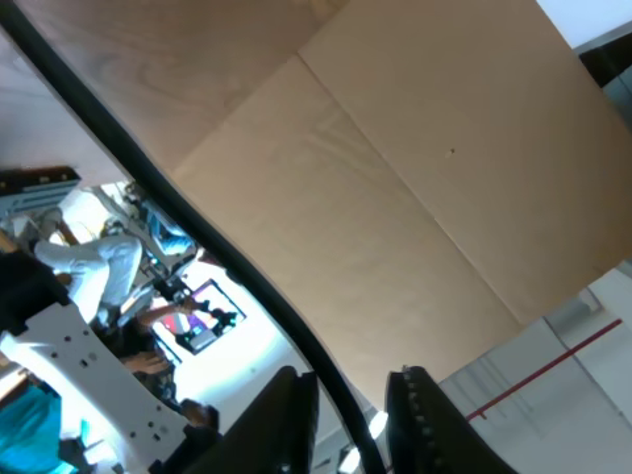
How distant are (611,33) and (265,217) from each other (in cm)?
74.2

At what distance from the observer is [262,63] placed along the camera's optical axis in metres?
0.823

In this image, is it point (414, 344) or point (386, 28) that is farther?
point (414, 344)

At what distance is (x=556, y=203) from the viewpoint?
2.766 ft

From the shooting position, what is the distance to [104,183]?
776 millimetres

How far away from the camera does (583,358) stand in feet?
9.858

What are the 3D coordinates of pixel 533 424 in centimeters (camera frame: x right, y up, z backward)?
(170.8, -147.3, -319.4)

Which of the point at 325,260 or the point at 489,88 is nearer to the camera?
the point at 489,88

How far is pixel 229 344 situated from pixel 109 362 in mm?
3365

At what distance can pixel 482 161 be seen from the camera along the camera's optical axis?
0.860m

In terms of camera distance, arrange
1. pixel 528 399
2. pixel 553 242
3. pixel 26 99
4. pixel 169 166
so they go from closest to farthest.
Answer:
pixel 26 99 < pixel 553 242 < pixel 169 166 < pixel 528 399

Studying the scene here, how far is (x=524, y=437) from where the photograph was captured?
323.8 cm

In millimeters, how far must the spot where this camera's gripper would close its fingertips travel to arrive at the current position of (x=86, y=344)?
429

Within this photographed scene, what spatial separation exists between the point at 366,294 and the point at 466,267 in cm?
23.3

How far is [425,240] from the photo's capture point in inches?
36.40

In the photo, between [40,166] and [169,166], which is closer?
[40,166]

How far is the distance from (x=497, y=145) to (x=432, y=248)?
0.254m

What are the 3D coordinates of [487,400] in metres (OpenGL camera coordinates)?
(1.371, -1.308, -3.290)

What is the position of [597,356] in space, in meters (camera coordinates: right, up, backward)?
(2.048, -0.870, -2.928)

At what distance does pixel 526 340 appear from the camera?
3.233 metres

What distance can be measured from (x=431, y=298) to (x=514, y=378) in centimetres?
278.1

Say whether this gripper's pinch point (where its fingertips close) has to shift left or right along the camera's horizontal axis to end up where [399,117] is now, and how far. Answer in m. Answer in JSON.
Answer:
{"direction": "right", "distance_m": 0.167}

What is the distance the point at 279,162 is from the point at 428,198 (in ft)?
1.097

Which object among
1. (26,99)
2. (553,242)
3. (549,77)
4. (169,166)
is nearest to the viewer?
(26,99)

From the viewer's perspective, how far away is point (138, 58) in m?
0.518

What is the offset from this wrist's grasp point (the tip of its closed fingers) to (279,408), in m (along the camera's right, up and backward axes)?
(-0.014, 0.004, 0.021)

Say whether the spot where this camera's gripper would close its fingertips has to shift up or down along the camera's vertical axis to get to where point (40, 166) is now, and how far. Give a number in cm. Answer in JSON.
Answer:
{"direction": "up", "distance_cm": 12.4}
